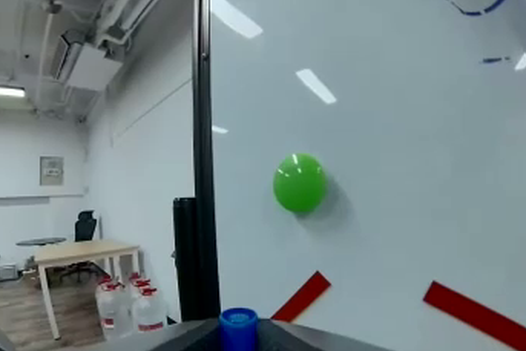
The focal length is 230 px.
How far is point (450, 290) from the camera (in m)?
0.073
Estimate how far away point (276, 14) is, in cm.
12.3
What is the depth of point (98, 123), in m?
3.384
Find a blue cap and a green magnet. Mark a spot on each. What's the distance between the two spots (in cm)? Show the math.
Blue cap: at (238, 324), depth ≈ 10.0 cm
Green magnet: at (299, 180), depth ≈ 10.9 cm
Offset in the image plane ≈ 7.3 cm
Depth offset = 10.9 − 10.0 = 0.9 cm
Straight-line distance = √(offset in the image plane² + depth offset²) = √(7.3² + 0.9²) = 7.4 cm
